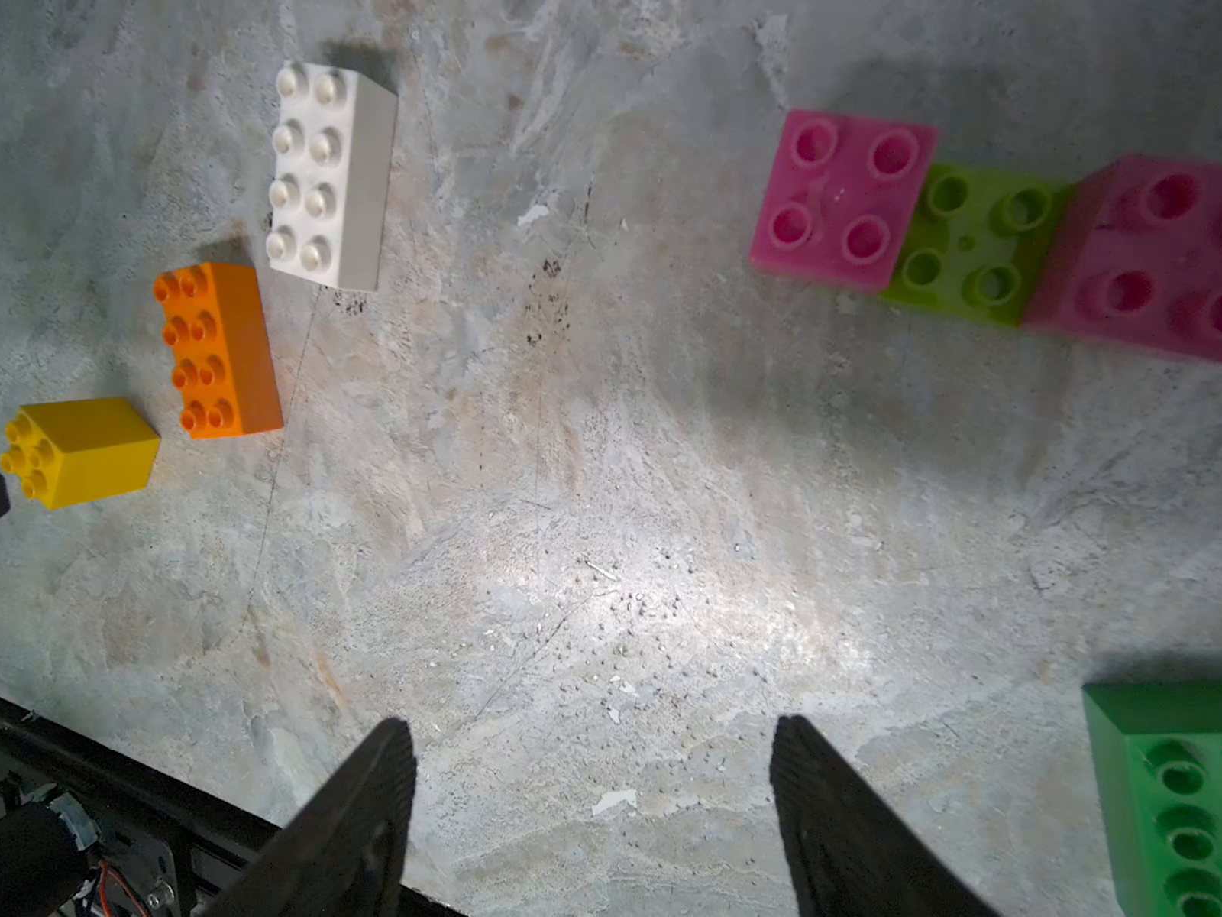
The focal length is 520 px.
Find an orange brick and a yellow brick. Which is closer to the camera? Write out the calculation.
Orange brick: at (207, 297), depth: about 20.1 cm
Yellow brick: at (85, 447), depth: about 22.7 cm
Comparison: 20.1 < 22.7
Closer to the camera: orange brick
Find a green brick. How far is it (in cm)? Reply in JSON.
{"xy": [986, 218], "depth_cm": 12.2}
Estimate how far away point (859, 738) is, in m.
0.164
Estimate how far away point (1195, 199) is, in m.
0.096
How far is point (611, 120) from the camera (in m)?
0.158
